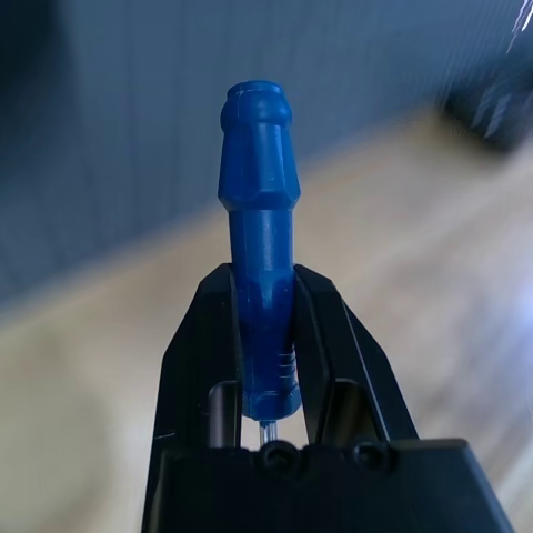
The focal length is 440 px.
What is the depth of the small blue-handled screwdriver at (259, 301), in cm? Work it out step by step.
Real size ≈ 9.0 cm
Edge pixels: (258, 81), (260, 422)
Apparent size = √((260 − 258)² + (422 − 81)²) = 341 px
Distance = focal length × real size / apparent size = 440 × 9.0 / 341 = 11.6 cm
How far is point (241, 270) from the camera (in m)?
0.115
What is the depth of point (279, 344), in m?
0.116
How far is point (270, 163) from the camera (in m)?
0.109
